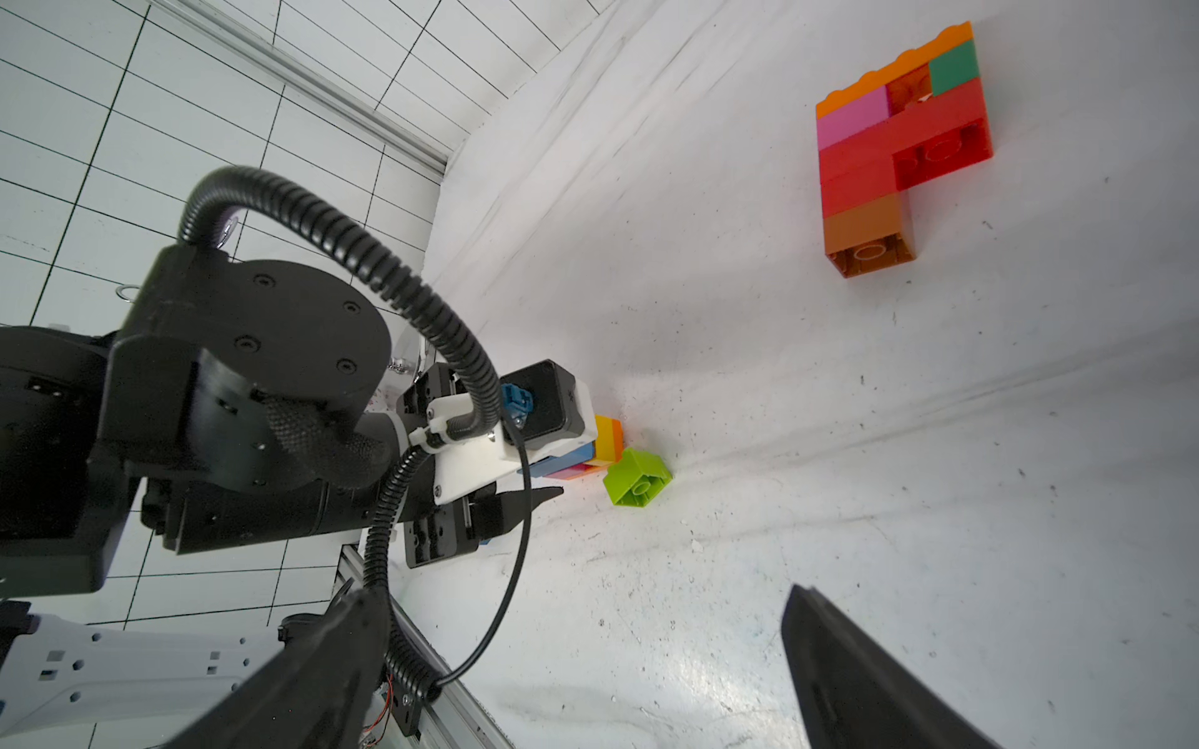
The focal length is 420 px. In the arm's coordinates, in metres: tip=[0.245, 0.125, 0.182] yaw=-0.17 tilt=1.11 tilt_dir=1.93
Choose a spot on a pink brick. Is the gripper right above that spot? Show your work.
Pink brick: at (863, 113)
Going straight down, the gripper lands at: (834, 595)
Error right in the picture ≈ 0.071 m
Error up in the picture ≈ 0.205 m
Picture right, in the arm's axes = (cos(yaw), sin(yaw)) = (cos(-0.17), sin(-0.17)) = (0.986, -0.169)
Picture up, in the arm's axes = (-sin(yaw), cos(yaw)) = (0.169, 0.986)
Move = error right · picture right + error up · picture up = 0.071 · (0.986, -0.169) + 0.205 · (0.169, 0.986) = (0.105, 0.190) m
New position = tip + move = (0.245, 0.125) + (0.105, 0.190) = (0.350, 0.315) m
Length of the move = √(0.105² + 0.190²) = 0.217 m
Lined up (within 0.02 m)? 0.217 ≥ 0.02, so no
